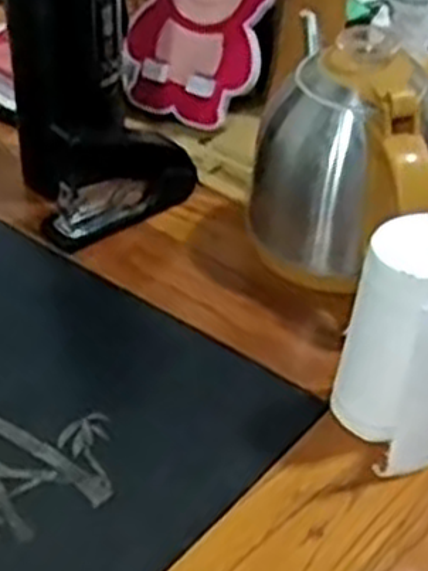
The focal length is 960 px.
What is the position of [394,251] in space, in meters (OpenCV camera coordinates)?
(0.096, -0.017, 0.522)

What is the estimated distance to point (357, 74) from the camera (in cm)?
64.0

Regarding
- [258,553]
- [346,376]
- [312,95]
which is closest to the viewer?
[258,553]

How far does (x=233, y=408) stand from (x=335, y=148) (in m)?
0.185

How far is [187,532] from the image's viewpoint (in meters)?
0.536

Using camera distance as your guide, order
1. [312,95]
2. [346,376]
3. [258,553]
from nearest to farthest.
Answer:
[258,553]
[346,376]
[312,95]

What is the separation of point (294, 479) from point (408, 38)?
0.512 meters

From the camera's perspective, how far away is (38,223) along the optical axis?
0.746 meters

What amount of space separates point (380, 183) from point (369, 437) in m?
0.162

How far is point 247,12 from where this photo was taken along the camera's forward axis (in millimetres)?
827

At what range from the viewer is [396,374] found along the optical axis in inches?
21.61

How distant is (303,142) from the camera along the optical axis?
663 millimetres

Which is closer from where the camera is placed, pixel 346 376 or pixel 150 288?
pixel 346 376

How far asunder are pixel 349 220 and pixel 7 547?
32.1cm

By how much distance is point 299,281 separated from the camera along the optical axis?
69.3 cm

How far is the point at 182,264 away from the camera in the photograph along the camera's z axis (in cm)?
71.5

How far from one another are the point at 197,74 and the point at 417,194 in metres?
0.303

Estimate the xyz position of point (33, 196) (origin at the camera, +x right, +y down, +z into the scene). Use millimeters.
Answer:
(-146, -71, 784)

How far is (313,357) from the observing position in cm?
64.4

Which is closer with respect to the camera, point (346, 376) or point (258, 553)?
point (258, 553)

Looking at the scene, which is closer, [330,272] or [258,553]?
[258,553]

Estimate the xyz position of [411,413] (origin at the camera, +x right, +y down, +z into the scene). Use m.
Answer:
(0.112, 0.073, 0.545)

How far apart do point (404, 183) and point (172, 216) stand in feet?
0.715
